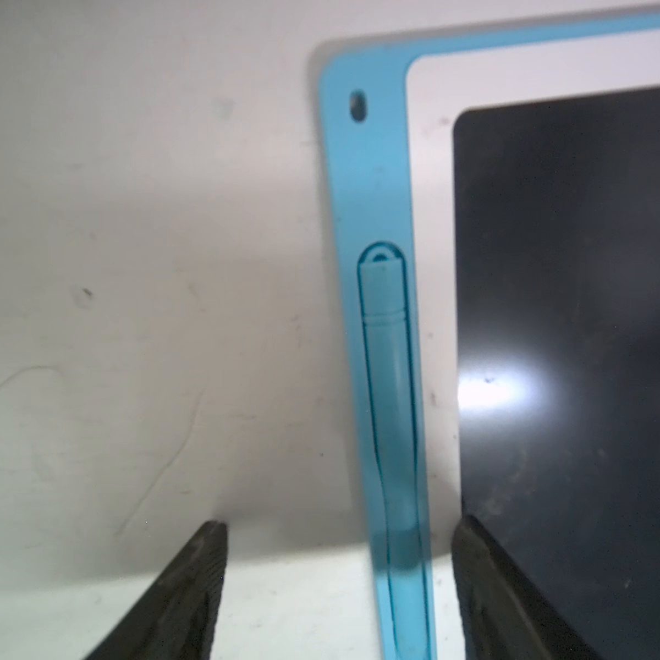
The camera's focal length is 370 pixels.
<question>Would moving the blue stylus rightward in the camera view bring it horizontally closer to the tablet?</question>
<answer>yes</answer>
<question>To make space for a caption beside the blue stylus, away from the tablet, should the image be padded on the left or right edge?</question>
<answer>left</answer>
